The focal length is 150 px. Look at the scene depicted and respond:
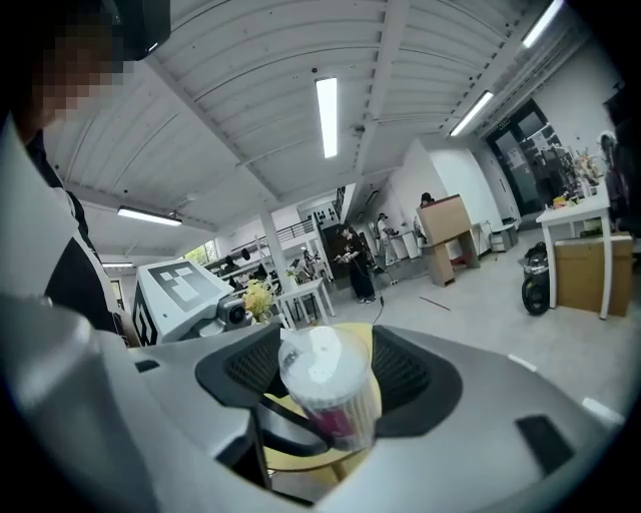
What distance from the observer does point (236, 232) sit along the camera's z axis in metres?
4.62

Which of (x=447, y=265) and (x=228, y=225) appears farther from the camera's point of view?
(x=228, y=225)

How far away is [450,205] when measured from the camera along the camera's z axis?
74.20 inches

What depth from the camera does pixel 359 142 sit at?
240.4 centimetres

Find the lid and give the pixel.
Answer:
(312, 359)

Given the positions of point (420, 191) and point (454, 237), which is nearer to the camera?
point (454, 237)

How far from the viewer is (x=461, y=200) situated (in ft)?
6.13

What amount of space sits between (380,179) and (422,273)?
2901mm

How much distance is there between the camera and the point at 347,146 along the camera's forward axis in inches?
96.09

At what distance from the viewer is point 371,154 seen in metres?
2.80

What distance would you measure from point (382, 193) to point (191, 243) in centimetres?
593.2

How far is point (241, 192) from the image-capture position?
8.838 feet

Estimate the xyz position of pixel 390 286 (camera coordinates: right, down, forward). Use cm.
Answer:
(139.8, 73.3, 311.9)

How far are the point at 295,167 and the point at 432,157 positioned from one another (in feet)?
8.83

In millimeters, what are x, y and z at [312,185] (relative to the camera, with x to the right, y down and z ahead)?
(-304, -1546, 3325)

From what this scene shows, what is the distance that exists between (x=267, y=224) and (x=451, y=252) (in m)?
3.90

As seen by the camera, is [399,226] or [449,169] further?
[399,226]

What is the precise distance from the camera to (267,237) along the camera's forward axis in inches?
130.82
